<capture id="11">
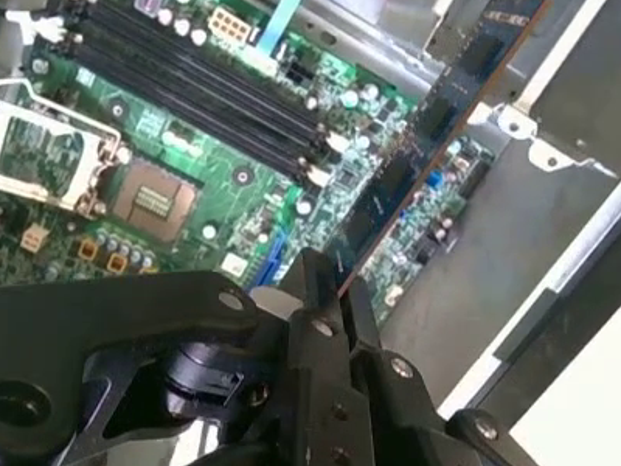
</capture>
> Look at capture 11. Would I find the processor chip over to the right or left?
left
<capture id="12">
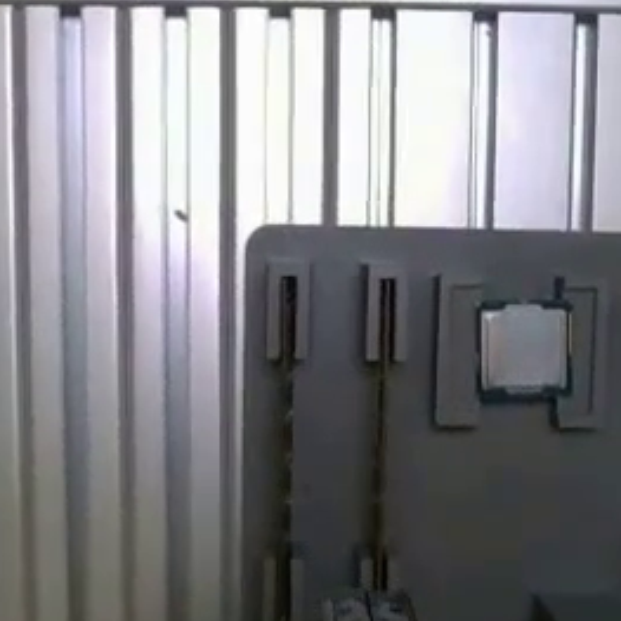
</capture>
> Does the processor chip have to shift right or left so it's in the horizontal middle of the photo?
left
